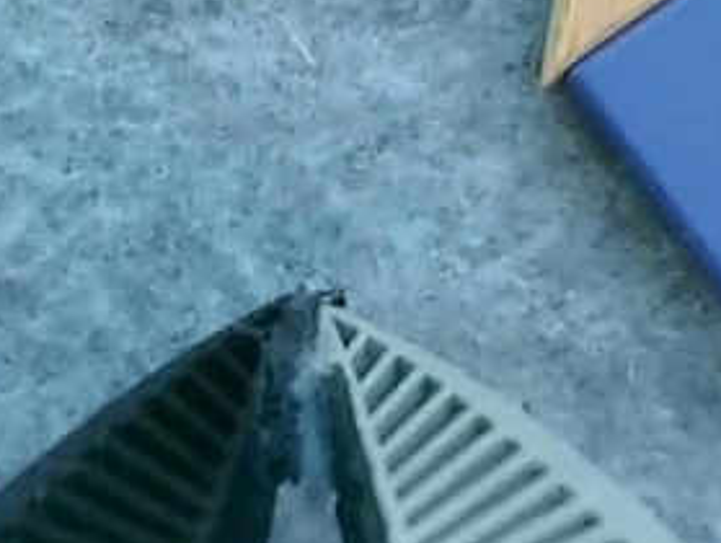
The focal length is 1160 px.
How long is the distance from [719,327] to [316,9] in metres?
0.058

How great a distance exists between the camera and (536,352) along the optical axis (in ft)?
0.433

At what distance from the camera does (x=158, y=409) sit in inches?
4.34

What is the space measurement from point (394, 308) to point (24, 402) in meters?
0.044

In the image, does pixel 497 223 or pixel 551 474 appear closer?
pixel 551 474

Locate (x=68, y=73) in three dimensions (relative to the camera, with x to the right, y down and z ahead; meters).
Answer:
(-0.034, -0.023, 0.136)

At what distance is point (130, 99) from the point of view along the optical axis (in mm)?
136

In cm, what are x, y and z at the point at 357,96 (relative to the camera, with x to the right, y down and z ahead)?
(0.0, -2.0, 13.3)

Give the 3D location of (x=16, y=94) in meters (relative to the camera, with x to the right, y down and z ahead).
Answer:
(-0.041, -0.021, 0.137)

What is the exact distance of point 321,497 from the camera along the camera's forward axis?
5.31 inches

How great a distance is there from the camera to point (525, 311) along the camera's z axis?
132 millimetres

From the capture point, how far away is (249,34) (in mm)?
134

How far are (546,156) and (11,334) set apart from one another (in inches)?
2.57

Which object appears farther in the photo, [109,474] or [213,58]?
[213,58]

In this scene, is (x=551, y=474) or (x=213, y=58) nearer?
(x=551, y=474)

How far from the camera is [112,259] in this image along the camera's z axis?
0.137 m

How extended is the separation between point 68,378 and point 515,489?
0.201 feet

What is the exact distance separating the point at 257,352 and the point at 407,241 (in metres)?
0.024

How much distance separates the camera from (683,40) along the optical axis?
121 mm

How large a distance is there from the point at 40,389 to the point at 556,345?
0.196ft

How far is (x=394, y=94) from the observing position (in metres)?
0.133
